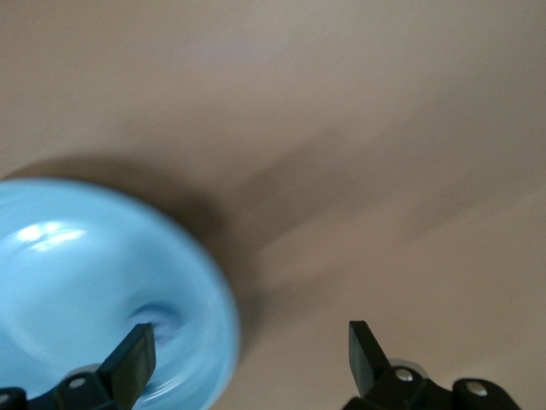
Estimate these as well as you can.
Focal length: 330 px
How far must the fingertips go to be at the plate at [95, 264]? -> 111 millimetres
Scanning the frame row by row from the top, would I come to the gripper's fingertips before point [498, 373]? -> yes
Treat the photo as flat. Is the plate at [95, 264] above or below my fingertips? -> above
